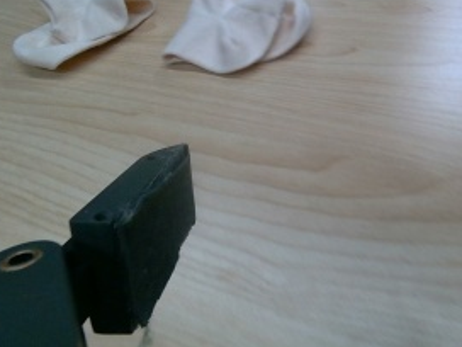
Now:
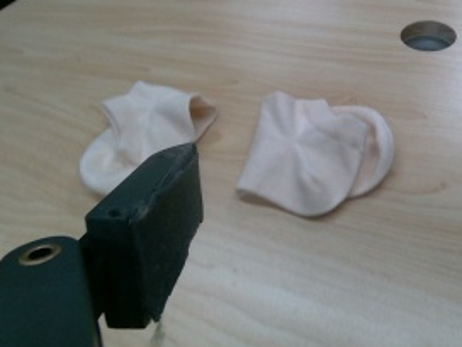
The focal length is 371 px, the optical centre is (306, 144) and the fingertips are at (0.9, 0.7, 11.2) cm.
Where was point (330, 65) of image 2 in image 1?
out of view
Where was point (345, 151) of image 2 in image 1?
[263, 20]
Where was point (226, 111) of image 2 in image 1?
[163, 9]
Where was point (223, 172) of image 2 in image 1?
[154, 50]
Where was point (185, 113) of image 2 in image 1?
out of view
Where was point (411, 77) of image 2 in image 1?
out of view
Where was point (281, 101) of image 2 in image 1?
out of view
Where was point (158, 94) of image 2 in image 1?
out of view
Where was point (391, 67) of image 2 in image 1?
out of view
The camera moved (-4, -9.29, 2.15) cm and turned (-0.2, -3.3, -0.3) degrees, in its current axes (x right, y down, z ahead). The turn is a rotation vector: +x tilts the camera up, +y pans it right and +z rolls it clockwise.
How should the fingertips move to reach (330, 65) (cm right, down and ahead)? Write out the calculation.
Match in image 1: out of view, so can't triangulate
Depth by eye ≈ 32.9 cm
Right of the camera = (x - centre x) · depth / focal length = (330 - 306) · 32.9 / 371 = 2.1 cm
Down from the camera = (y - centre y) · depth / focal length = (65 - 144) · 32.9 / 371 = -7.0 cm
Offset = (right, down, depth) - fingertips = (2.1, -7.0, 32.9) - (0.9, 0.7, 11.2) = (1.2, -7.7, 21.7) cm
Between the fingers? no
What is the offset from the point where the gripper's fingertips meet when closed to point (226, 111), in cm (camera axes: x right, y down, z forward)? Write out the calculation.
Match in image 1: (163, 9)
Lens distortion: small
Without the rotation = (163, 9) rotated by (0.2, 3.3, 0.3) degrees = (188, 10)
Disparity in y = 10 - 111 = -101 px
Pixels from centre = 10 - 144 = -134 px
Depth = (focal length · move down - pixels from centre · move ahead) / disparity = (371 · (-9.29) - (-134) · 2.15) / (-101) = (-3446.59 - (-288.1)) / (-101) = -3158.49 / (-101) = 31.3 cm
Right of the camera = (x - centre x) · depth / focal length = (226 - 306) · 31.3 / 371 = -6.7 cm
Down from the camera = (y - centre y) · depth / focal length = (111 - 144) · 31.3 / 371 = -2.8 cm
Offset = (right, down, depth) - fingertips = (-6.7, -2.8, 31.3) - (0.9, 0.7, 11.2) = (-7.6, -3.5, 20.1) cm
Between the fingers? no
